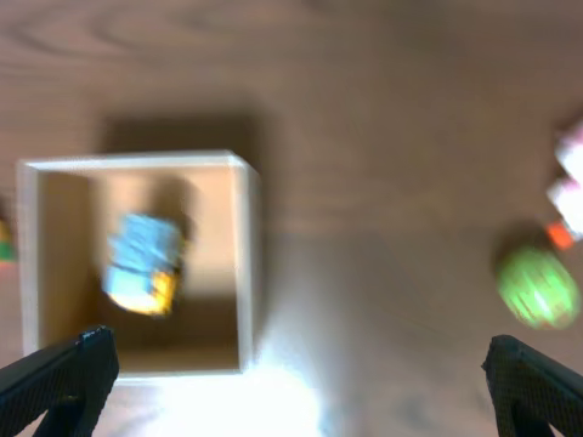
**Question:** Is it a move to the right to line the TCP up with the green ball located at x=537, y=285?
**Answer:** Yes

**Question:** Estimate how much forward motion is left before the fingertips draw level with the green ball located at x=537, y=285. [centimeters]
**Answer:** 23.2 cm

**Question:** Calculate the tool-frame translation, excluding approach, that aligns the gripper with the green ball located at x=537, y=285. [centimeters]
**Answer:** 21.9 cm to the right and 13.6 cm down

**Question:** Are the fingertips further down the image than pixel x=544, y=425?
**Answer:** No

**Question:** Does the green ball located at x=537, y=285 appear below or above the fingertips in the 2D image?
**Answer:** Above

